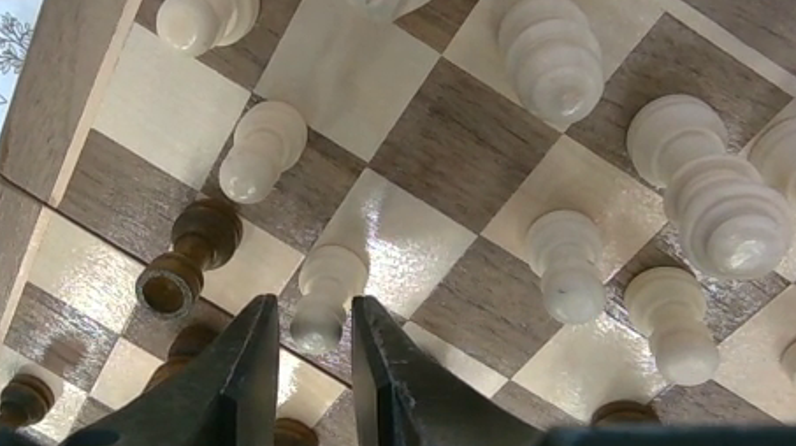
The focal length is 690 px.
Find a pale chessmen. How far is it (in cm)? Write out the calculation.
Pixel: (730, 216)
Endpoints: (670, 219), (744, 160)
Size in the image = √((744 - 670)² + (219 - 160)²) = 95 px
Real size ≈ 1.4 cm
Depth = focal length · real size / size in the image = 690 · 1.4 / 95 = 10.2 cm
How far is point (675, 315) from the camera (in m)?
0.142
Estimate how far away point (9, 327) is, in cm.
20.7
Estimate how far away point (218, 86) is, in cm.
15.6
